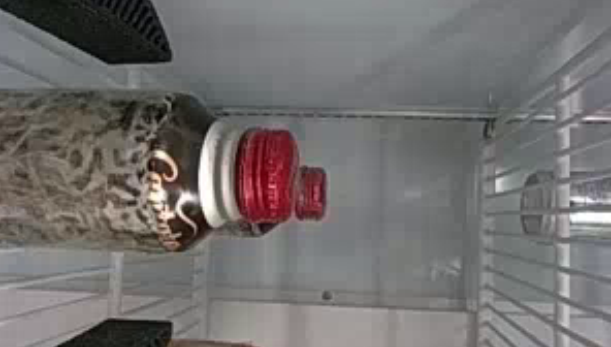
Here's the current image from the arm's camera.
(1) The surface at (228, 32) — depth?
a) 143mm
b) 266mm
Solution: b
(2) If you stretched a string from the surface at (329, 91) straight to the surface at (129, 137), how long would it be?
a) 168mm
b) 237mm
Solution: b
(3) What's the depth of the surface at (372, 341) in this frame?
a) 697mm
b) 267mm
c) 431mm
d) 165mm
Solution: c
